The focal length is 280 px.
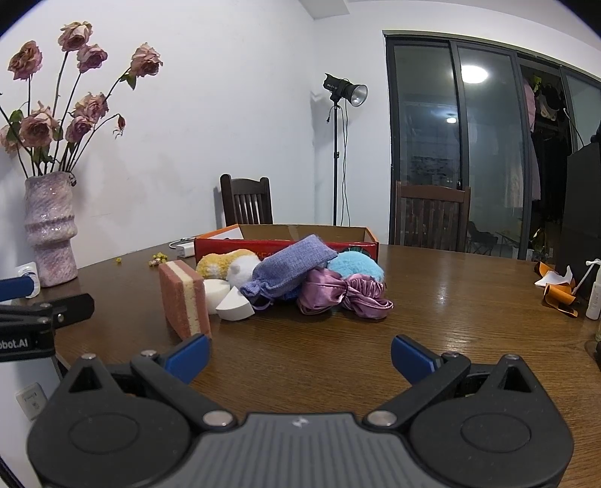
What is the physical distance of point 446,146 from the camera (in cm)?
179.6

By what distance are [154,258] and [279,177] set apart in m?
1.118

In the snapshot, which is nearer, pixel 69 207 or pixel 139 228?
pixel 69 207

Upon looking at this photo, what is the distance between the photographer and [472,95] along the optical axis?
156.2cm

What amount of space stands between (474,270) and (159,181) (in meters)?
0.935

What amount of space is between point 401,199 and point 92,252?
134.9 cm

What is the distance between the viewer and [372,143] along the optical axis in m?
1.905

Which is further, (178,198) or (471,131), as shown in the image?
(471,131)

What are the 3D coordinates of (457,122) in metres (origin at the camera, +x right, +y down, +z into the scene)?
(1.241, -1.174, 1.701)

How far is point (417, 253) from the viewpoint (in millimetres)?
685

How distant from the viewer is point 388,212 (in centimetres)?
201.7

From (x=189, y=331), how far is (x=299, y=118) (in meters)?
1.877

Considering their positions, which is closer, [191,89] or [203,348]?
[203,348]

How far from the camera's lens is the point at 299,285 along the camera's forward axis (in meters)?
0.341

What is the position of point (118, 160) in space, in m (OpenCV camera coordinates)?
(-0.520, -0.322, 0.631)

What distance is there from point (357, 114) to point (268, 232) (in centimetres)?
170.0

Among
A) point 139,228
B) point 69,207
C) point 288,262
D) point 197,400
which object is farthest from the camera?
point 139,228

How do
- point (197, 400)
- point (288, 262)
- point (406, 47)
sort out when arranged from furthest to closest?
point (406, 47) > point (288, 262) > point (197, 400)

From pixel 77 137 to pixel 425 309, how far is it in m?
0.682

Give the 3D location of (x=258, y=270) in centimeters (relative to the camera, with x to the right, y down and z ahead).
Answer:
(-5.2, -0.2, 35.0)

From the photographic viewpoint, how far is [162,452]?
4.1cm

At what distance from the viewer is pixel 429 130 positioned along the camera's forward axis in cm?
180.8

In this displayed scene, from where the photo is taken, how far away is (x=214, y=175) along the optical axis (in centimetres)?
105.2
